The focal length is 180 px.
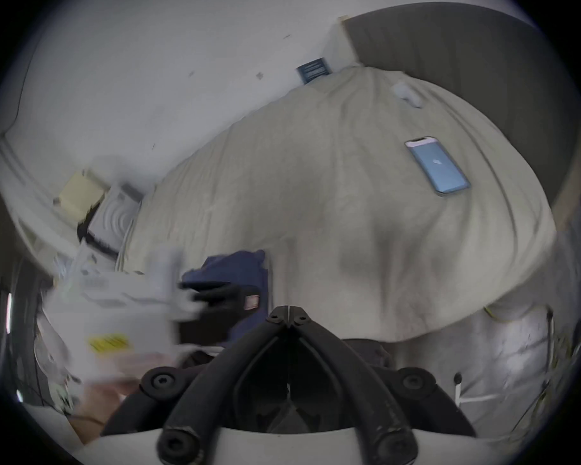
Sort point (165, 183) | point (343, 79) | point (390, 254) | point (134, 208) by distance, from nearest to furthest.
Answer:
1. point (390, 254)
2. point (343, 79)
3. point (165, 183)
4. point (134, 208)

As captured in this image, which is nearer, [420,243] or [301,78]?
[420,243]

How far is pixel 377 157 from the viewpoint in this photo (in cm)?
31.5

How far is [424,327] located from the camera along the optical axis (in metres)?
0.17

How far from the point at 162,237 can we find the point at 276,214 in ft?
1.75

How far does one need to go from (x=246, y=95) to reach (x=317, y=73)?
0.47 meters

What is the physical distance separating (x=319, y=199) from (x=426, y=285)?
234mm

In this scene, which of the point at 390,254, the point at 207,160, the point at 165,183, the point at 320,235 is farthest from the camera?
the point at 165,183

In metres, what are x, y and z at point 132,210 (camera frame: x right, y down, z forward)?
(-1.492, -0.203, 1.281)

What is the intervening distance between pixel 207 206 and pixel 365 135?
485 millimetres

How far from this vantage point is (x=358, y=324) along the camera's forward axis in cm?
21.1

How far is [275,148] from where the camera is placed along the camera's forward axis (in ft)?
1.65

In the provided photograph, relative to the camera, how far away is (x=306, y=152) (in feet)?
1.39

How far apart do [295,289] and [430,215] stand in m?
0.24

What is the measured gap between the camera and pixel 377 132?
0.34 m

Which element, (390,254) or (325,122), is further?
(325,122)

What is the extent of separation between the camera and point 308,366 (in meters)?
0.07

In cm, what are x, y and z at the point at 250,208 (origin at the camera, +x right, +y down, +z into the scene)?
(-9.5, -5.7, 41.8)

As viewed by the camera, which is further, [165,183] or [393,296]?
[165,183]

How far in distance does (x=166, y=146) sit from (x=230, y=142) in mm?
835

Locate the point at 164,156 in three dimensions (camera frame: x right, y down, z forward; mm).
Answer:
(-1045, -629, 1181)

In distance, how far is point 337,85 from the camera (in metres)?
0.57

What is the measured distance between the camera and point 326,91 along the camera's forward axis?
0.58m
